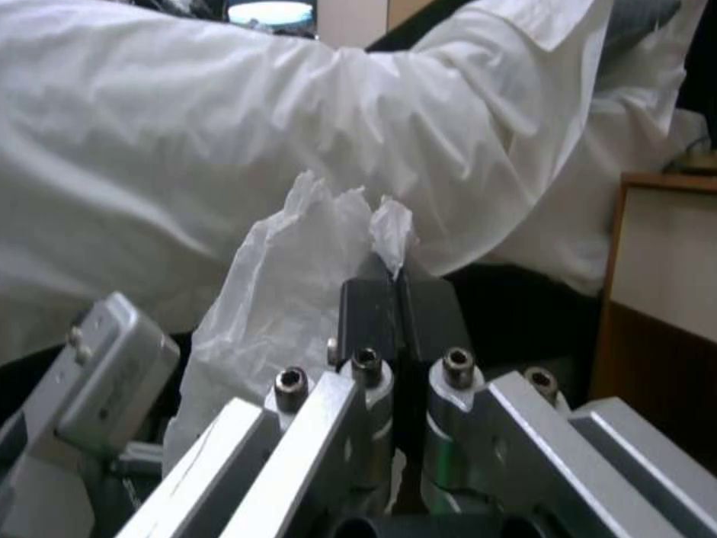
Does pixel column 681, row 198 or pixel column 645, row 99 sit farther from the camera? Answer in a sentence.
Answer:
As for pixel column 681, row 198 and pixel column 645, row 99, the farther away is pixel column 645, row 99.
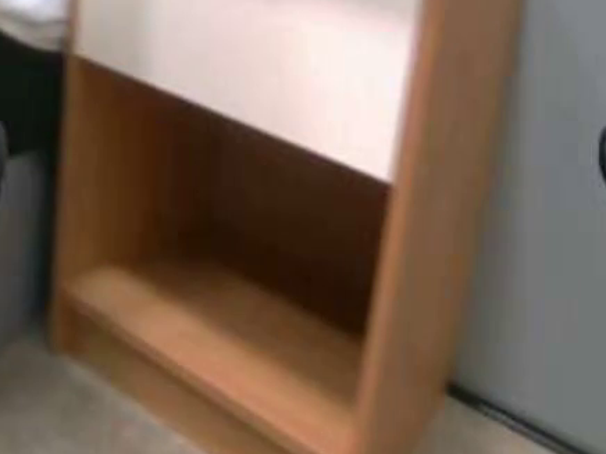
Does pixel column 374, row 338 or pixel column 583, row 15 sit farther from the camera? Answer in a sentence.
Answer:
As for pixel column 374, row 338 and pixel column 583, row 15, the farther away is pixel column 583, row 15.
